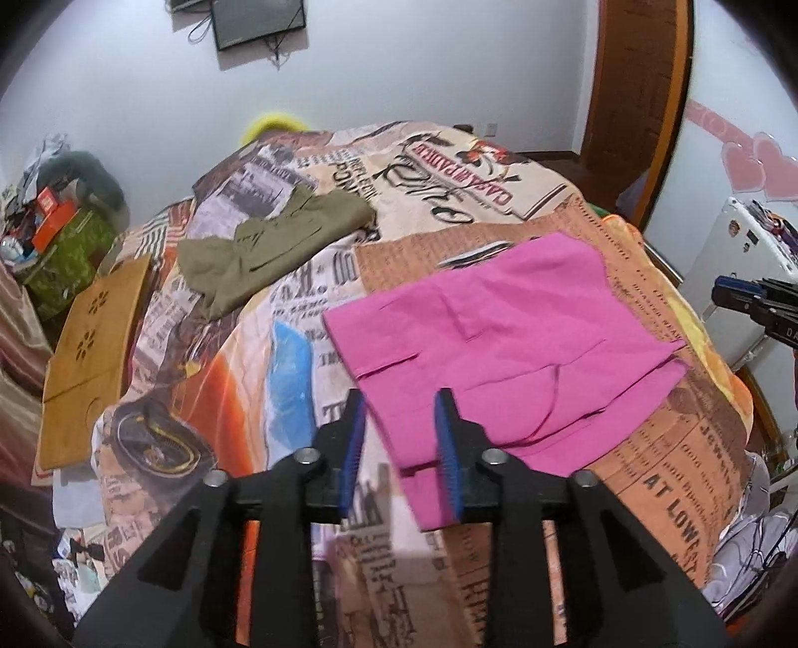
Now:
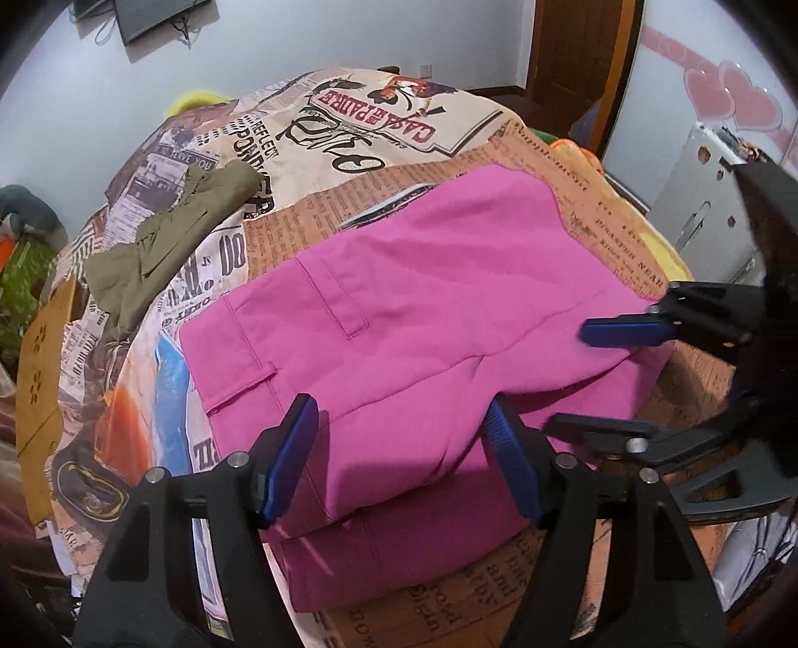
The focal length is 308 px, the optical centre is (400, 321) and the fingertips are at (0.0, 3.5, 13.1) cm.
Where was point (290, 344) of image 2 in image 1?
[426, 338]
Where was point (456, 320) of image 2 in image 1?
[539, 340]
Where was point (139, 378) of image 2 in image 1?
[244, 353]
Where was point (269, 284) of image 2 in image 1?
[411, 294]
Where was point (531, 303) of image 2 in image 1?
[586, 337]
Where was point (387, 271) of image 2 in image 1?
[492, 301]
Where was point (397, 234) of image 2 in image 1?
[499, 276]
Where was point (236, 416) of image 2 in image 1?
[384, 381]
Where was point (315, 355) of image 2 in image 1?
[445, 347]
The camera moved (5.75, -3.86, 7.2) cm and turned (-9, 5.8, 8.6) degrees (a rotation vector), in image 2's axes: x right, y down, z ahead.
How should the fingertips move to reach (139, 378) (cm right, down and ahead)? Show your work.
In image 1: (244, 353)
Lens distortion: too large to triangulate
Depth: about 20.6 cm
Right of the camera: about -24.3 cm
Down from the camera: about 5.4 cm
From the fingertips = (right, down, depth) - fingertips = (-24.3, 5.4, 20.6) - (0.0, 3.5, 13.1) = (-24.3, 1.9, 7.5) cm
Between the fingers? no
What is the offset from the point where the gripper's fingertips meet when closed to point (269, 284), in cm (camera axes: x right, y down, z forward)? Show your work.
In image 1: (411, 294)
Lens distortion: too large to triangulate
Depth: about 18.0 cm
Right of the camera: about -8.2 cm
Down from the camera: about -2.3 cm
From the fingertips = (right, down, depth) - fingertips = (-8.2, -2.3, 18.0) - (0.0, 3.5, 13.1) = (-8.2, -5.8, 4.9) cm
Between the fingers? no
